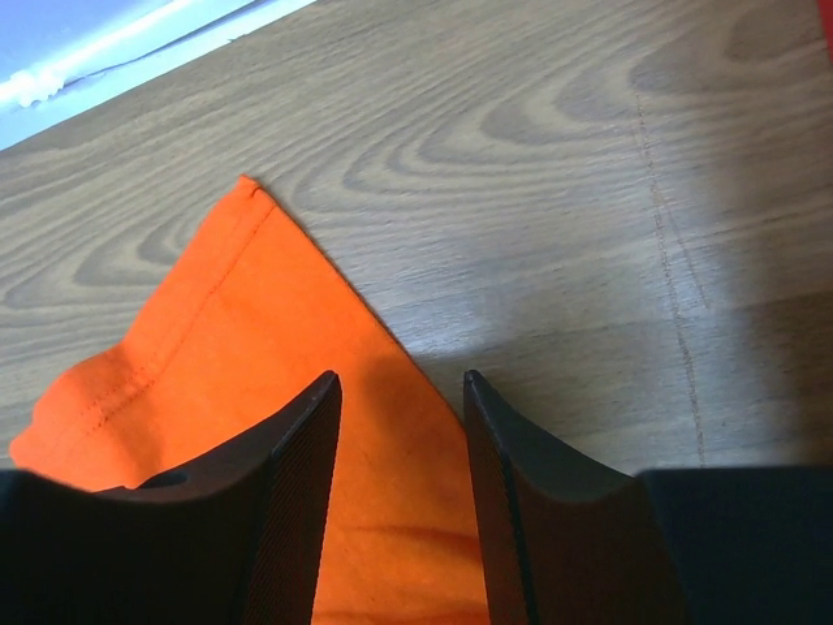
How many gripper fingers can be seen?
Two gripper fingers can be seen.
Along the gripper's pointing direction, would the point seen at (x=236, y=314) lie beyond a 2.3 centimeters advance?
Yep.
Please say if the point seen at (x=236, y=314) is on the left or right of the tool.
The answer is left.
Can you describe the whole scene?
A bright orange piece of fabric with a stitched edge lies on a grey-brown wood-grain surface that has some scratches on it. Two dark gripper fingers reach in from the bottom, over the fabric. A pale bluish-white object crosses the top left corner, and a bit of red shows at the top right edge.
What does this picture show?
It shows a bright orange cloth lying on a wood-grain surface, with two dark gripper fingers at the bottom of the view.
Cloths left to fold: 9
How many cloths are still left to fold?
There are 9 cloths left to fold.
